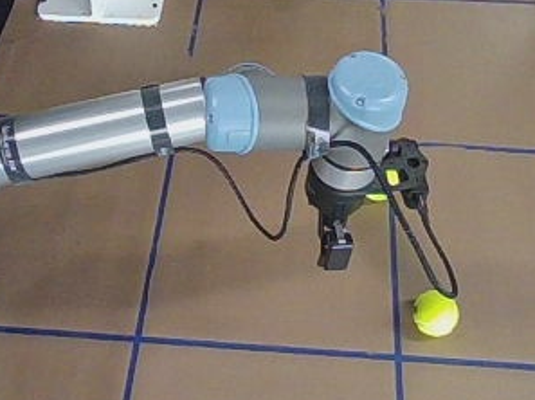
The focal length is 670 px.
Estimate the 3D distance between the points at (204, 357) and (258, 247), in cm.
20.1
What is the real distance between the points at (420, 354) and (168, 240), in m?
0.442
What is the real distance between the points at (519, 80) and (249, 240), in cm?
64.1
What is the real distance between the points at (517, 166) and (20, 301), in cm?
88.5
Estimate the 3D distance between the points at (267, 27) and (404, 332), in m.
0.690
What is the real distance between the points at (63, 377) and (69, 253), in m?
0.206
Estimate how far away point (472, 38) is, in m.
1.392
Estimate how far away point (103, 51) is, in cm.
136.4
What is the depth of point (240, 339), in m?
1.021
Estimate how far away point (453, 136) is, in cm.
124.5
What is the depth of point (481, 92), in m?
1.304
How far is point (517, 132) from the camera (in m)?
1.253
